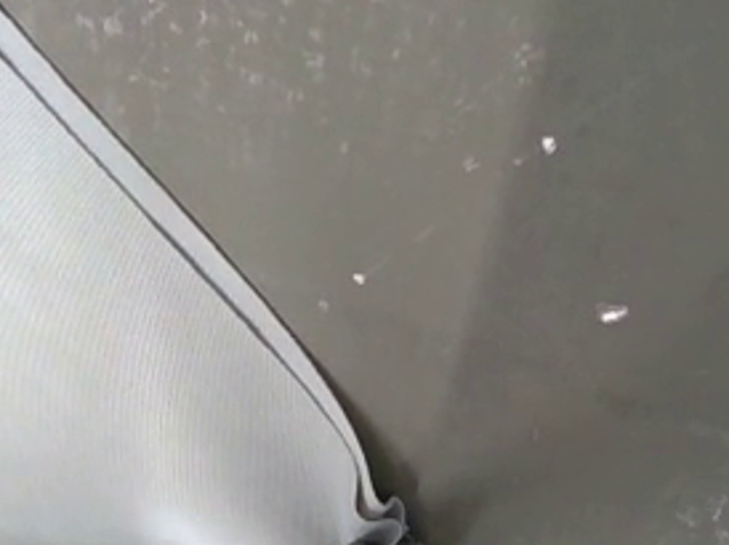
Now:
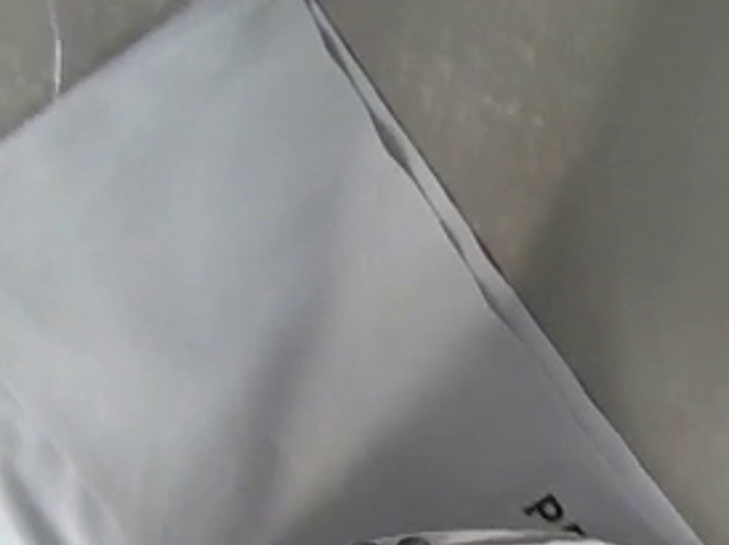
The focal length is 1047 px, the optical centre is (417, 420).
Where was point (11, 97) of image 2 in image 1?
out of view
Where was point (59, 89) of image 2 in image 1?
out of view
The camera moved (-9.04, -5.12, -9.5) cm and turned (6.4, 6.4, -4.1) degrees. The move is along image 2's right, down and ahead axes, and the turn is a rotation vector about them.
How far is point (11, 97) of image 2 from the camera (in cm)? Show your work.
In image 1: out of view, so can't triangulate
Depth ~ 20.5 cm
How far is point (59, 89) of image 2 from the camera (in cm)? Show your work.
In image 1: out of view, so can't triangulate
Depth ~ 20.1 cm
